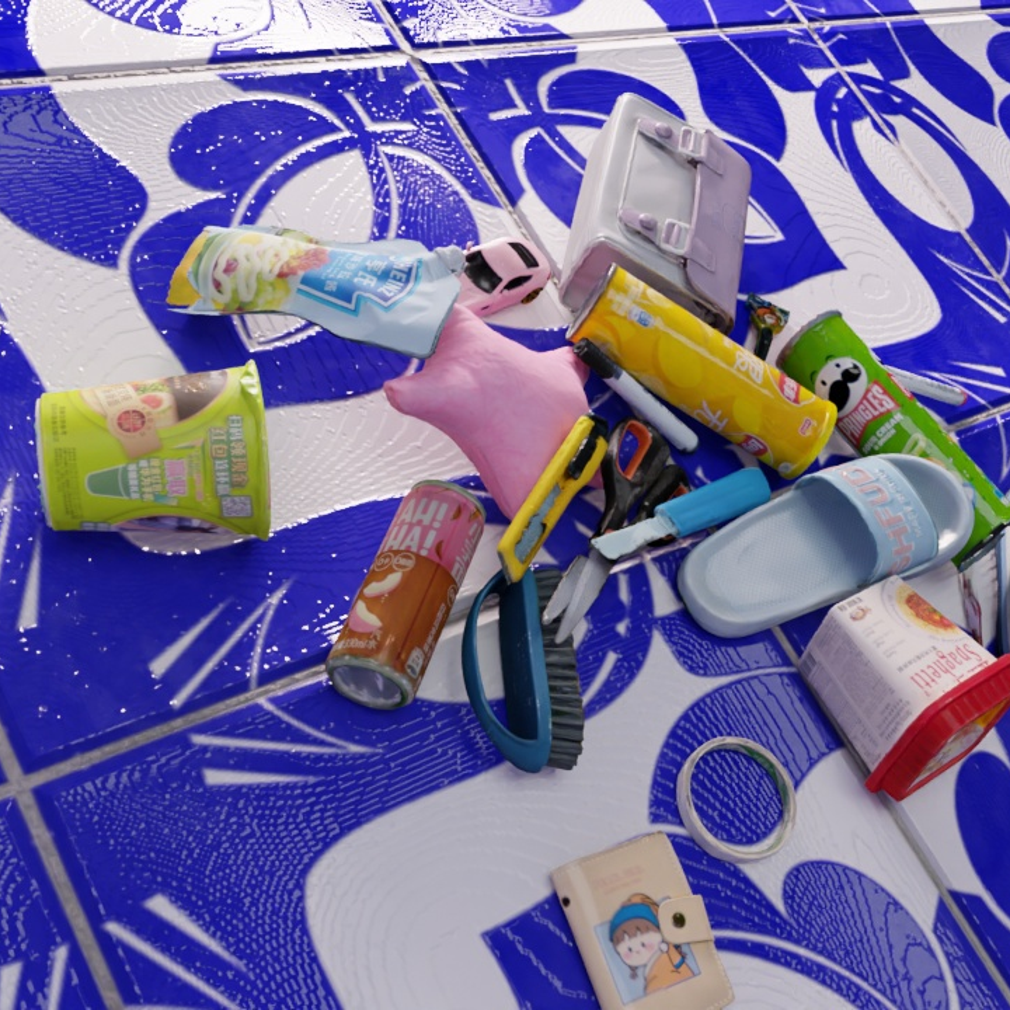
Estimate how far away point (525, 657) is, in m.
0.797
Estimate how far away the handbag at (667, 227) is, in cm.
108.2
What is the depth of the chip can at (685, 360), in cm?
100.7
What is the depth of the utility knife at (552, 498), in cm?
86.4
